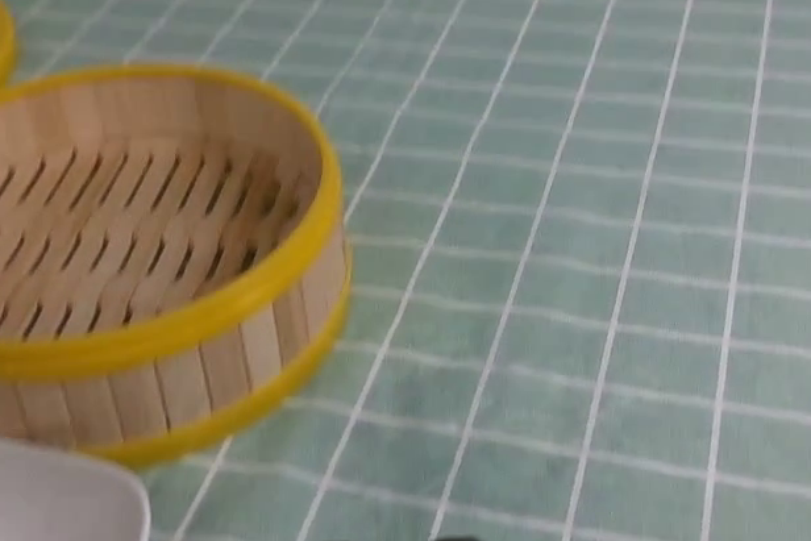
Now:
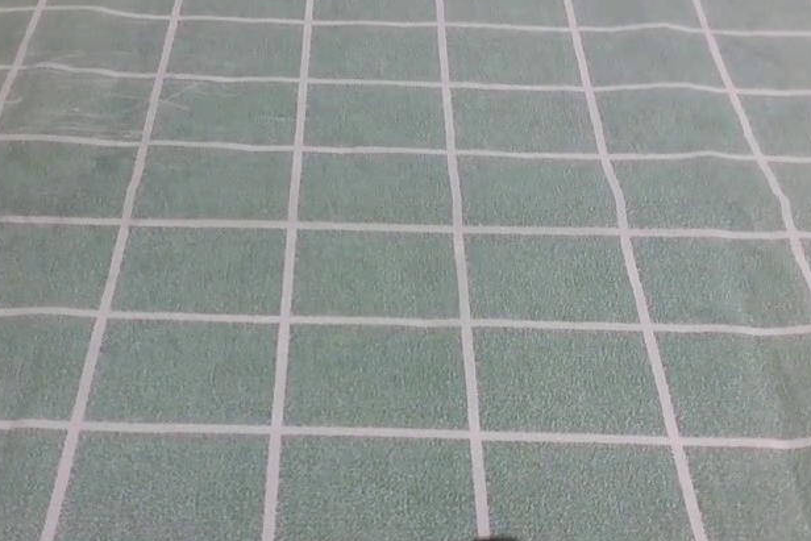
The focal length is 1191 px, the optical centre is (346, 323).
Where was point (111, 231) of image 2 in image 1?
[556, 536]
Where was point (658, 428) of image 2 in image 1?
out of view
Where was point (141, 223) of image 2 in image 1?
[580, 532]
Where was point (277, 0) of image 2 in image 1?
[700, 315]
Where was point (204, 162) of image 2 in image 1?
[633, 479]
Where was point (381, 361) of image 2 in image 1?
out of view
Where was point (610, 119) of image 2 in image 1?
out of view
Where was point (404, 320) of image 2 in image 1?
out of view
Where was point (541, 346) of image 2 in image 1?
out of view
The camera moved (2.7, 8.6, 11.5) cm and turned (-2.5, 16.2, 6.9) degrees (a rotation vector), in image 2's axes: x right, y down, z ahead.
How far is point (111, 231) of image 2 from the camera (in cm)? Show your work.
Same point in image 1: (556, 536)
Lens distortion: small
Without the rotation = (556, 536) rotated by (2.5, -16.2, -6.9) degrees = (238, 474)
Parallax in y = 474 - 231 = 243 px
Pixels from centre = 474 - 323 = 151 px
Depth = (focal length × move down - pixels from centre × move ahead) / parallax = (1191 × 8.6 - 151 × 11.5) / 243 = (10242.6 - 1736.5) / 243 = 8506.1 / 243 = 35.0 cm
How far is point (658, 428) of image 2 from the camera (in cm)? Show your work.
Same point in image 1: out of view, so can't triangulate
Depth ≈ 29.5 cm
